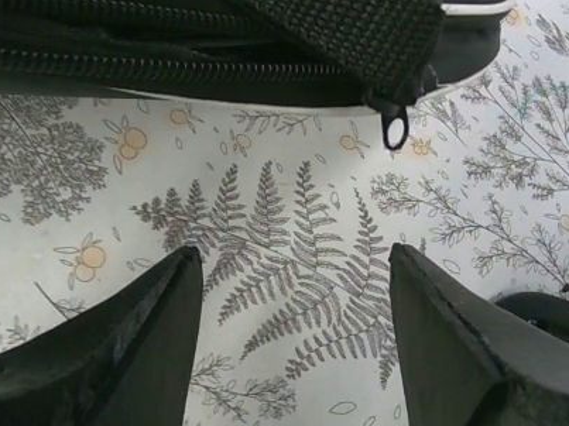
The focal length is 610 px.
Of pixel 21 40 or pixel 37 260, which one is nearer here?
pixel 21 40

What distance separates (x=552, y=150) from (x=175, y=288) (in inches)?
11.86

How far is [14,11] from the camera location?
0.317 ft

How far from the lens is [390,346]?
290mm

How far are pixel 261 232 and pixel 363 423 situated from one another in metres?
0.098

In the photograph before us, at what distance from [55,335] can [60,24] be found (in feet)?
0.164

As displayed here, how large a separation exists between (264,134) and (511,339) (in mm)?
231

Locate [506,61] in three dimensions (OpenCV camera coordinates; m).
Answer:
(0.136, -0.093, 0.368)

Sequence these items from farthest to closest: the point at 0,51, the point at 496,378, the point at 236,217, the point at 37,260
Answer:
1. the point at 236,217
2. the point at 37,260
3. the point at 0,51
4. the point at 496,378

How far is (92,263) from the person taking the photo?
266mm

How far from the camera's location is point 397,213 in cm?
31.3

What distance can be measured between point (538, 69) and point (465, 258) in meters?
0.143

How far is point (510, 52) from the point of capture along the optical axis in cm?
37.1

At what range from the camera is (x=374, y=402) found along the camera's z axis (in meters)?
0.279

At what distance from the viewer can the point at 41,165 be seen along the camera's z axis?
273 millimetres

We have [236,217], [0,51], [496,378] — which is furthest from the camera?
[236,217]

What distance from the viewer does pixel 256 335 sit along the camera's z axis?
0.275 metres

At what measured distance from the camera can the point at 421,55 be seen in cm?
10.8

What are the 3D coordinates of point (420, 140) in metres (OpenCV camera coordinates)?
(0.074, -0.040, 0.332)

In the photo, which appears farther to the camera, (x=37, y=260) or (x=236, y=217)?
(x=236, y=217)

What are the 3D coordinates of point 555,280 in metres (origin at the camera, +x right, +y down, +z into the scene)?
(0.146, 0.036, 0.327)

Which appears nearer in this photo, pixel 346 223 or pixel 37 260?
pixel 37 260

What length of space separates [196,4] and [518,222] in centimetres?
27.2
